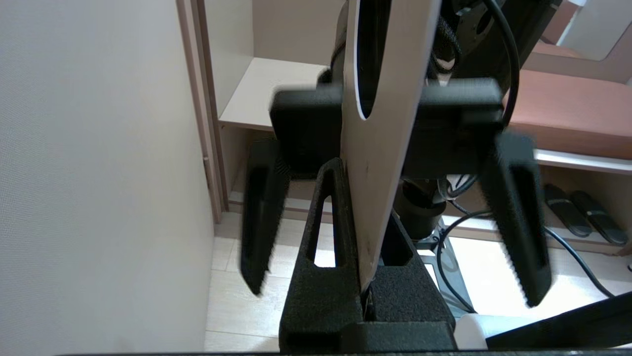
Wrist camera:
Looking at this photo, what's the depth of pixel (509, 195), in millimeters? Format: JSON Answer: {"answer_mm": 130}
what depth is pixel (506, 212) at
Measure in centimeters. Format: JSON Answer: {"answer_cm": 13.0}
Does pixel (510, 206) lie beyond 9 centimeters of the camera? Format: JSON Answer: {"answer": true}
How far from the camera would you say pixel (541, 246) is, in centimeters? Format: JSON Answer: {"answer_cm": 11.9}
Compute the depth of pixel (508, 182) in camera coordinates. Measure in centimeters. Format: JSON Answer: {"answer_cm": 13.2}
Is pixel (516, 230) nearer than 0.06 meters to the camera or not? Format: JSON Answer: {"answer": false}
